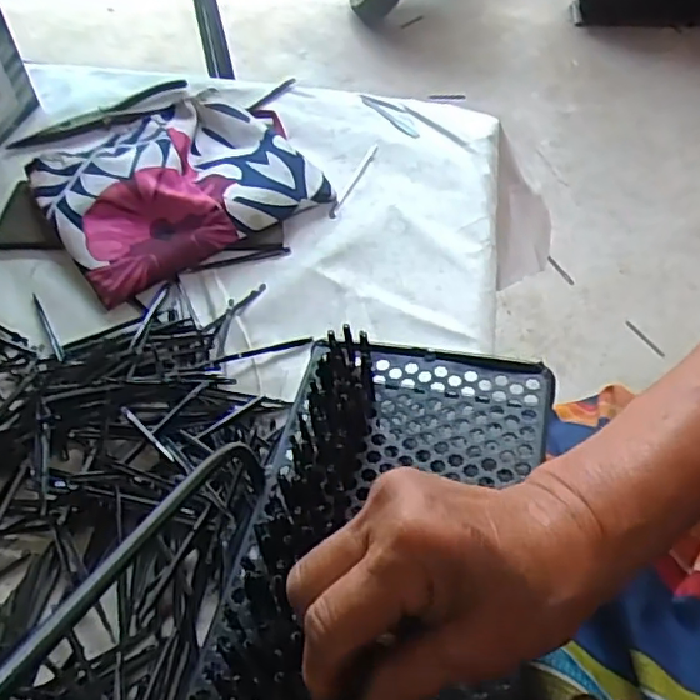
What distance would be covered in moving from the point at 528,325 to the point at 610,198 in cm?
45.1

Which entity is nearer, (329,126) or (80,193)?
(80,193)

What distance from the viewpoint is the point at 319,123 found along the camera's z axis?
0.740 meters

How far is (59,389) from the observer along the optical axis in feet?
1.639

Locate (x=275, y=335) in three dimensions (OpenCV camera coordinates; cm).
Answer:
(-5.8, -1.1, 54.6)

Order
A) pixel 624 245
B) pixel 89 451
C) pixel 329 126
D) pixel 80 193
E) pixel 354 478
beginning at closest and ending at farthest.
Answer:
pixel 354 478 → pixel 89 451 → pixel 80 193 → pixel 329 126 → pixel 624 245

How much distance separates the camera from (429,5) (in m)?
2.225

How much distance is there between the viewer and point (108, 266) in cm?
58.2

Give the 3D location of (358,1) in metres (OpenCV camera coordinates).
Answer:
(0.025, -1.052, 2.126)

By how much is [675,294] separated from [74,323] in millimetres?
1119

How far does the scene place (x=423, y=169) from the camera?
683mm

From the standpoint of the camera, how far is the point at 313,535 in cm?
32.0

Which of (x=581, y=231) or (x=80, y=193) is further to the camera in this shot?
(x=581, y=231)

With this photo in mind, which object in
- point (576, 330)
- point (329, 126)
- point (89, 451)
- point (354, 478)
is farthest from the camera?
point (576, 330)

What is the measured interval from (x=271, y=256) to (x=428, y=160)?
0.195m

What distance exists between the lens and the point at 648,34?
6.753ft

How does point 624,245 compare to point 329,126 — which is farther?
point 624,245

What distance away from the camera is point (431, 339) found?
0.535 m

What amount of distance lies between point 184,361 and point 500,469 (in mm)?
261

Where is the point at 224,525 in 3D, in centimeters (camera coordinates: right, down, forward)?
(-7.6, 10.6, 42.4)

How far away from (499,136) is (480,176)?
9.8 cm

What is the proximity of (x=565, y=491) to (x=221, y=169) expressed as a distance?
480mm

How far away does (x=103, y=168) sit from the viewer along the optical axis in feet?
2.113
